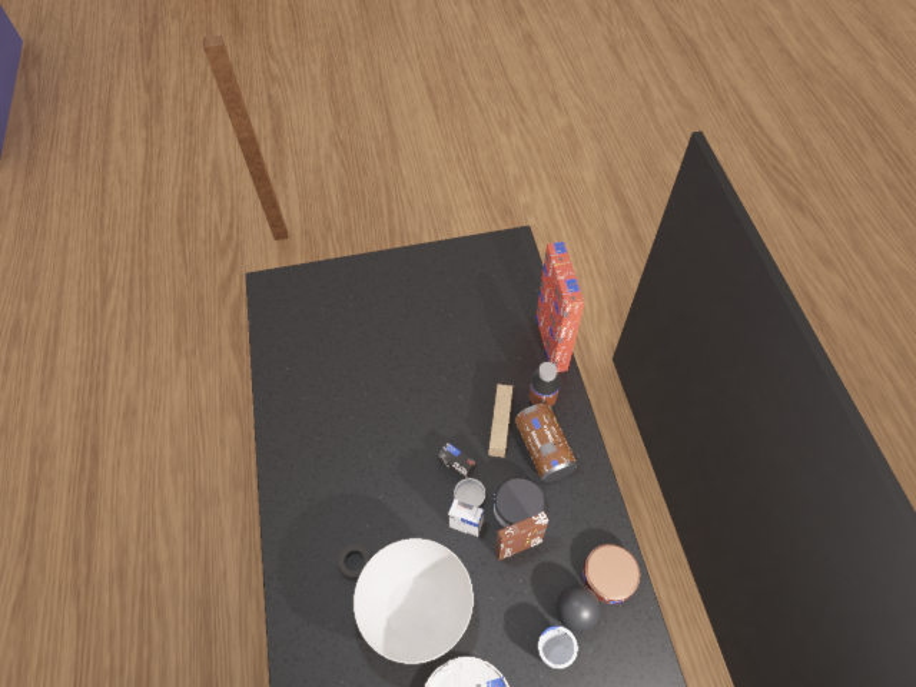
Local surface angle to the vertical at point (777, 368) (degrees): 0
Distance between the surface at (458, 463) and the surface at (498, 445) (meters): 0.074
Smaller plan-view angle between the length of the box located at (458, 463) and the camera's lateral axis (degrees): 38
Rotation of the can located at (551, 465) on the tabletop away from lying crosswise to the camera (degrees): 70
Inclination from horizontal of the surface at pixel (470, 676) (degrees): 2
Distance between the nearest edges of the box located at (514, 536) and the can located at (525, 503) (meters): 0.010
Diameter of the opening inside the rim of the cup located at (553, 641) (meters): 0.048
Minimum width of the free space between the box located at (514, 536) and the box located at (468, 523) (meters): 0.037
